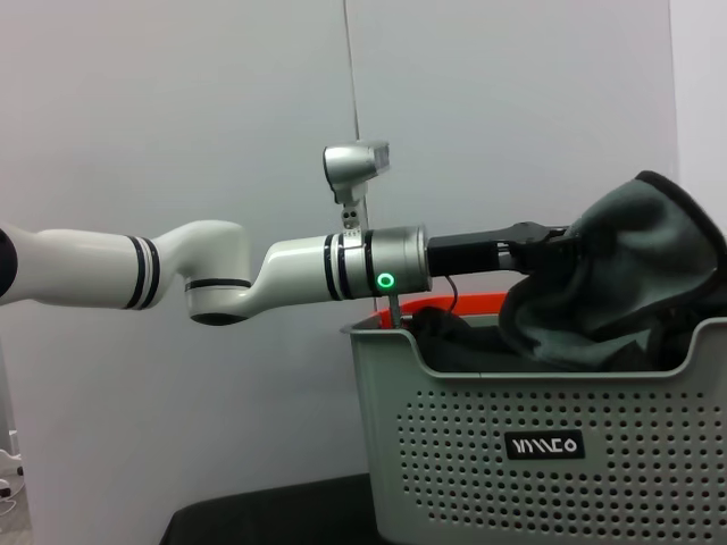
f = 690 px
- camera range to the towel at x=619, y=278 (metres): 0.521
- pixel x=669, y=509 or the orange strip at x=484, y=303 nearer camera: pixel x=669, y=509
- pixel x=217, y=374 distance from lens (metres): 0.774
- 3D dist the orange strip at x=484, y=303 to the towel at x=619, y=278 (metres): 0.288
